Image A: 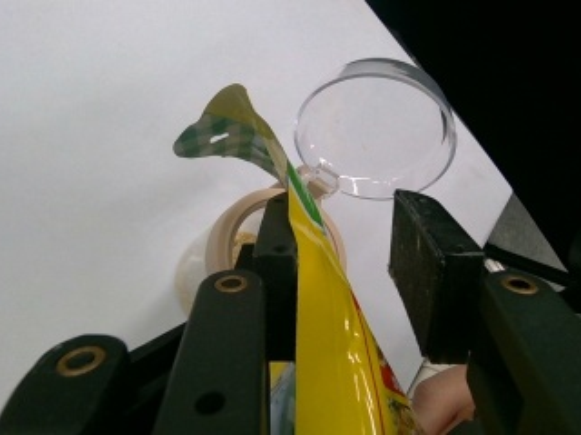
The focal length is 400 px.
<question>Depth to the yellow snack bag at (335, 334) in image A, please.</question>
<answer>7 cm</answer>
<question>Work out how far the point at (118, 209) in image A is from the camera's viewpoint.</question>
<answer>27 cm</answer>
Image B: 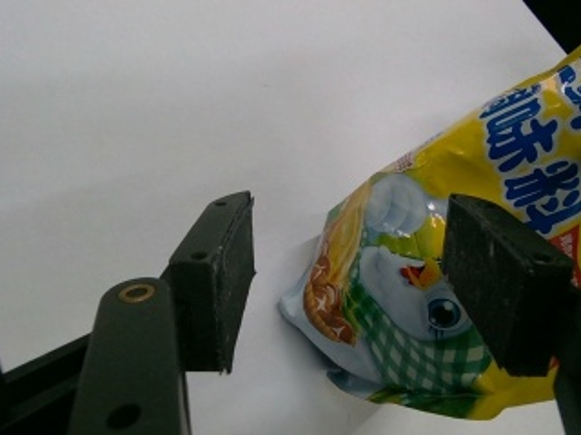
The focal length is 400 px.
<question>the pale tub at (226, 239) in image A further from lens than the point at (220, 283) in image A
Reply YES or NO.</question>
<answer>YES</answer>
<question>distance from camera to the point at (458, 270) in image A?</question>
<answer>7 cm</answer>
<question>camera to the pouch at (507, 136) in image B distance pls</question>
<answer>12 cm</answer>
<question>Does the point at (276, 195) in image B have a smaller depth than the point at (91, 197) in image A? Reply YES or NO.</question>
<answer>YES</answer>
